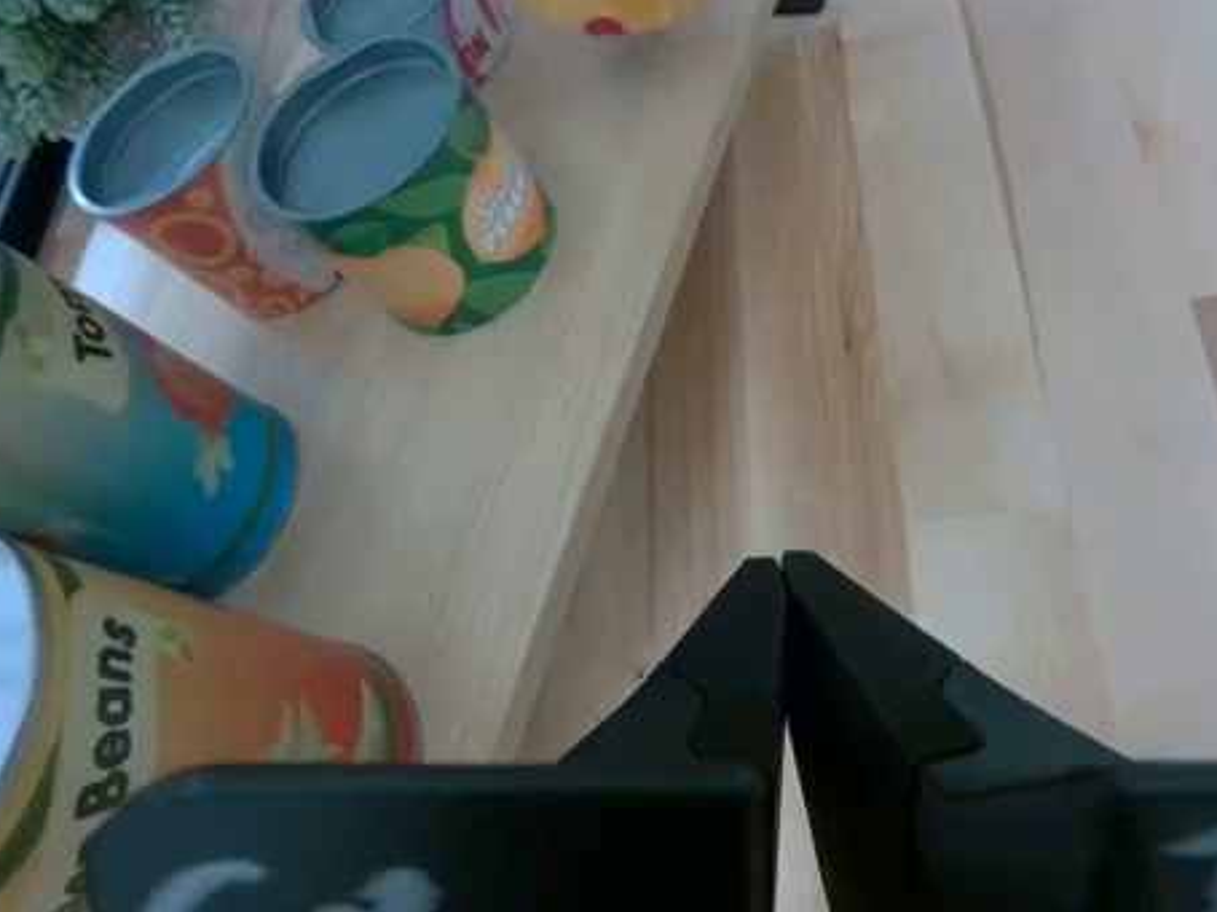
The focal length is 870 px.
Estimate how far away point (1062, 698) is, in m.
0.214
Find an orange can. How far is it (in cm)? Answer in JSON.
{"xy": [38, 682], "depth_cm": 12.6}
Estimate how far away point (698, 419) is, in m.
0.275
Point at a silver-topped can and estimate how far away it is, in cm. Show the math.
Position in the image: (159, 154)
Opposite edges: (142, 67), (228, 301)
Size in the image = sqrt((228 - 142)**2 + (301 - 67)**2) = 249 px
Physical size ~ 7.6 cm
Distance = focal length * physical size / size in the image = 870 * 7.6 / 249 = 26.6 cm
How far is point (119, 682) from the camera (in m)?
0.138
